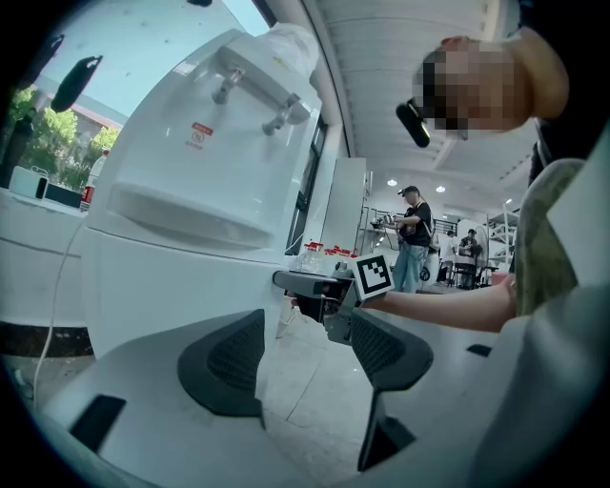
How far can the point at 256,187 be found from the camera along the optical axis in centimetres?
24.5

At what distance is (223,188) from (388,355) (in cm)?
26.8

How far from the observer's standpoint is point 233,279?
0.199 metres

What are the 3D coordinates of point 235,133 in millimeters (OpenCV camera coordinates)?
(-126, -189, 201)

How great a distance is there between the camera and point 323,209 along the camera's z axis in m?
1.818

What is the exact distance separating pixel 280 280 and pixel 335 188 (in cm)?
183.6

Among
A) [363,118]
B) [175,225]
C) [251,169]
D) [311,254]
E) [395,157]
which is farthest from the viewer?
[395,157]

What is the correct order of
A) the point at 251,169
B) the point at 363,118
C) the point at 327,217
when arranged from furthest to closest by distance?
the point at 363,118 > the point at 327,217 > the point at 251,169

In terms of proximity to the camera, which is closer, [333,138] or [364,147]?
[333,138]

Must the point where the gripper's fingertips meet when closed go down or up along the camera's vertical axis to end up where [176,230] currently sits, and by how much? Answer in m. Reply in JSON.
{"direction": "up", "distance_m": 0.067}

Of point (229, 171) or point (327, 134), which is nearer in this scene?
point (229, 171)

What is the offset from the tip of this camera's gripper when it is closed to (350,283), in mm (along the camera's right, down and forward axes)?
(56, 10, 101)

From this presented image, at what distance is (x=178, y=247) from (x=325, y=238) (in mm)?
1659

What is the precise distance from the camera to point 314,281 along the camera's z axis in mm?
214

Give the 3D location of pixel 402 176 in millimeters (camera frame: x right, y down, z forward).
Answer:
(2277, -1588, 2950)

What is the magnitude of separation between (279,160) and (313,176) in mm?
1820

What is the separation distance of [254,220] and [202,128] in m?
0.178

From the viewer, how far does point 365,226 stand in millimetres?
2174

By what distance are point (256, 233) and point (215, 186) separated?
101 millimetres

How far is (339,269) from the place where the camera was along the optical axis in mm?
268

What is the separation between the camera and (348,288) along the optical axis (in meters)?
0.214

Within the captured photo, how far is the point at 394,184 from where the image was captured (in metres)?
3.530

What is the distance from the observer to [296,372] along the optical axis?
0.424 m

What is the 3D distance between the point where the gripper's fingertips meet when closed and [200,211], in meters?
0.160

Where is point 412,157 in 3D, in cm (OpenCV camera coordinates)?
(226.4, -185.1, 247.9)

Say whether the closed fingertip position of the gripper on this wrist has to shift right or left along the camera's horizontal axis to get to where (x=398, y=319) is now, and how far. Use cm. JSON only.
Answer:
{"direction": "right", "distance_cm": 4.2}
